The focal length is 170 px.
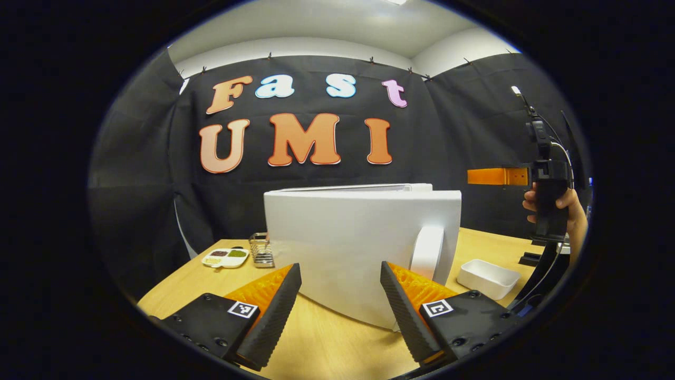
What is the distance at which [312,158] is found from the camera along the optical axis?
32.85 inches

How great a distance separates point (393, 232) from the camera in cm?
16.4

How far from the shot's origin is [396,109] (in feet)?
2.99

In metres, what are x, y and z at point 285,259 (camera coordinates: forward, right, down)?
(0.313, -0.106, 0.158)

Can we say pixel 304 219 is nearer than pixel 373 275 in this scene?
No

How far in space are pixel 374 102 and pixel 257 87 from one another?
2.394 ft

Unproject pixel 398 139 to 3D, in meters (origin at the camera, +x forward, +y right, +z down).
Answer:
(0.917, 0.377, -0.364)

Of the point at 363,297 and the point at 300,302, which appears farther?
the point at 300,302

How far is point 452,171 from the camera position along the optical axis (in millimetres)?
816

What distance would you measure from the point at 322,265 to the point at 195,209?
990 millimetres

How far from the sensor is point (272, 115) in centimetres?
76.8

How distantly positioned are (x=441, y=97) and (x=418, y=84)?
22.0cm

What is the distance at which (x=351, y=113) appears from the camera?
2.809 feet

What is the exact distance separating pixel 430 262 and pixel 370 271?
9.3 centimetres

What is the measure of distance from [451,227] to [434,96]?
4.070 ft

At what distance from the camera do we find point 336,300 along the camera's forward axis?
23.2 centimetres

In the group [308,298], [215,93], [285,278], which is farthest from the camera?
[215,93]

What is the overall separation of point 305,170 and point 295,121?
0.30m

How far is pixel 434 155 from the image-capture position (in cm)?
93.0

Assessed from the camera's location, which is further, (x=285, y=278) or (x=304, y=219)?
(x=304, y=219)

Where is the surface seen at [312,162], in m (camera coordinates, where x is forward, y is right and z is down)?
(0.837, -0.117, -0.171)

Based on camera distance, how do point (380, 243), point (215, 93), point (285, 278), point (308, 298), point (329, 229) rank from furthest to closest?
point (215, 93) → point (308, 298) → point (329, 229) → point (380, 243) → point (285, 278)

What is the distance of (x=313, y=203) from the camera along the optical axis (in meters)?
0.23
